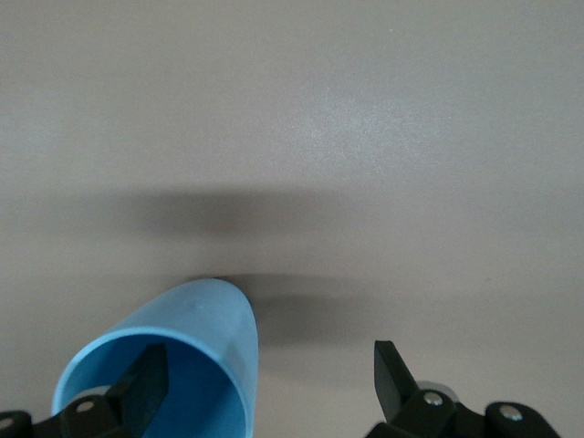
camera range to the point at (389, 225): 0.226 m
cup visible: yes
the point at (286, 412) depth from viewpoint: 0.245 m
